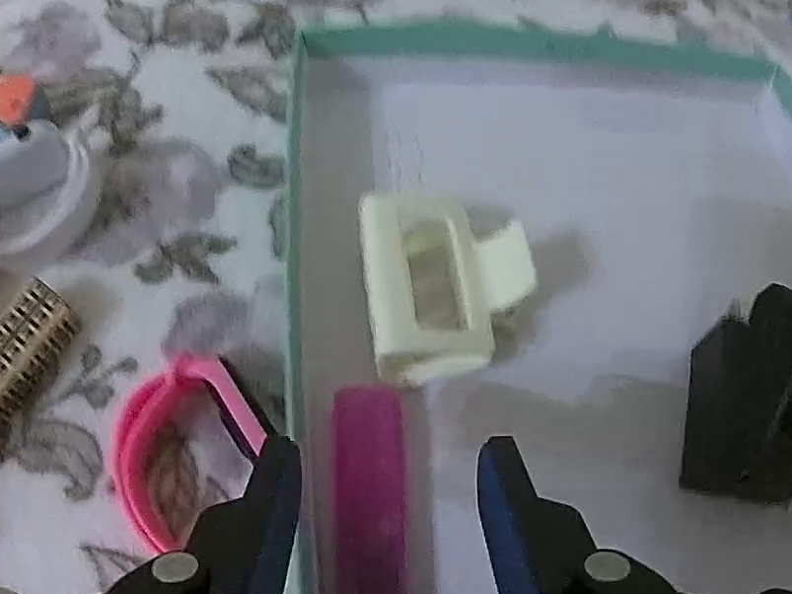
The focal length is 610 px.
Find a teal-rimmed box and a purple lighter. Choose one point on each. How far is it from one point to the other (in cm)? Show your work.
Teal-rimmed box: pixel (416, 37), depth ≈ 22.5 cm
Purple lighter: pixel (367, 415), depth ≈ 17.1 cm
Offset in the image plane ≈ 13.8 cm
Depth offset = 22.5 - 17.1 = 5.4 cm
Distance = √(offset in the image plane² + depth offset²) = √(13.8² + 5.4²) = 14.8 cm
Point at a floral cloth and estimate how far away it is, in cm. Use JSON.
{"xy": [153, 10], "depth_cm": 26.8}
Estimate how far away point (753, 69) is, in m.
0.24
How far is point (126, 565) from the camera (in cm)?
15.5
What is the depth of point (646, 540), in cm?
16.2
